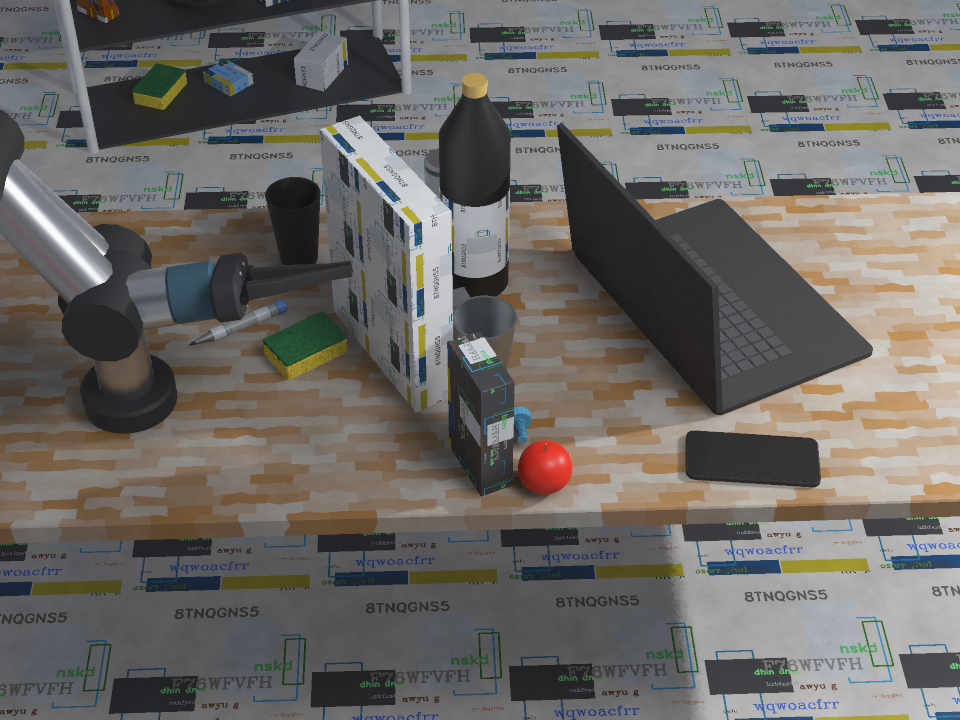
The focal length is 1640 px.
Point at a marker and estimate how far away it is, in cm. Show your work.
Location: (243, 324)
Endpoints: (189, 345), (285, 305)
Apparent span = √((285 − 189)² + (345 − 305)²) = 104 px
Actual span ≈ 13.3 cm
Distance from the camera = focal length × actual span ÷ apparent span = 1640 × 13.3 ÷ 104 = 209.7 cm
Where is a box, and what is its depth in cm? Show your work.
Location: (480, 413)
Endpoints: (480, 332), (483, 495)
Apparent span = √((483 − 480)² + (495 − 332)²) = 163 px
Actual span ≈ 19.1 cm
Distance from the camera = focal length × actual span ÷ apparent span = 1640 × 19.1 ÷ 163 = 192.2 cm
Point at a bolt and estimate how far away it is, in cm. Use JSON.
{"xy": [521, 423], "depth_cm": 194.4}
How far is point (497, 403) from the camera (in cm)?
179.3
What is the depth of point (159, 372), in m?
1.98
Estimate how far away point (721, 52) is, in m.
3.75
